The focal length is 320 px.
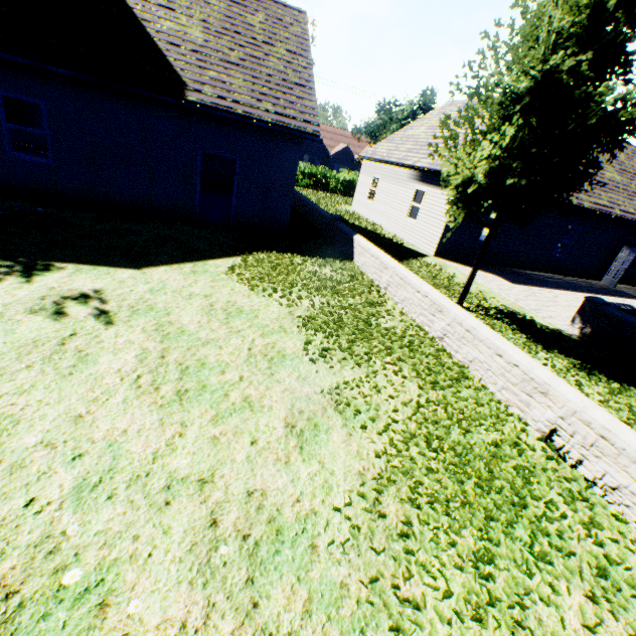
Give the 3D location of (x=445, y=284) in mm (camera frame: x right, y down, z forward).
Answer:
(4227, -1119, 10670)

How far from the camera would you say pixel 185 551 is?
8.14 ft

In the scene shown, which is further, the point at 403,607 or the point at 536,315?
the point at 536,315

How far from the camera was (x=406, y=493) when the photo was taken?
3341mm

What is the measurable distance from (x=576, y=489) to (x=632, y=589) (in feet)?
3.48

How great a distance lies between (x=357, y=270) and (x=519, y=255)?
35.5 ft

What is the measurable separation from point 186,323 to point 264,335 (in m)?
1.27

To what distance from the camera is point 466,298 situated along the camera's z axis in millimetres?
9725

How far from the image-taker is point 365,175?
2110cm

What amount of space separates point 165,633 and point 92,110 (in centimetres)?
1168

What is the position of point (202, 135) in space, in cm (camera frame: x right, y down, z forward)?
(-356, -565, 995)

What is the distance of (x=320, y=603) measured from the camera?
2.38m

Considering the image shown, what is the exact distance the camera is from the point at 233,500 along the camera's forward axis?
2.91 meters

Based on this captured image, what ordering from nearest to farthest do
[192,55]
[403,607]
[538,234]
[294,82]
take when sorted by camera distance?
1. [403,607]
2. [192,55]
3. [294,82]
4. [538,234]

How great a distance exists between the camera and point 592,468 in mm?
4002

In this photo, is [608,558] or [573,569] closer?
[573,569]

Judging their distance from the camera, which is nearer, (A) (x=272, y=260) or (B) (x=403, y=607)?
(B) (x=403, y=607)

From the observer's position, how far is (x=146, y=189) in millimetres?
10232

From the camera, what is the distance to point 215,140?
10.1 m

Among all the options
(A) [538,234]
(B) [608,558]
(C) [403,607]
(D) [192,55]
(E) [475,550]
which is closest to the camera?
(C) [403,607]

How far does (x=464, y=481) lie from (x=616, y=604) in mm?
1396

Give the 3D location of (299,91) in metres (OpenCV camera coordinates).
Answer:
(-0.64, -7.83, 11.09)

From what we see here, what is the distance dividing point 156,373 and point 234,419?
4.09 feet
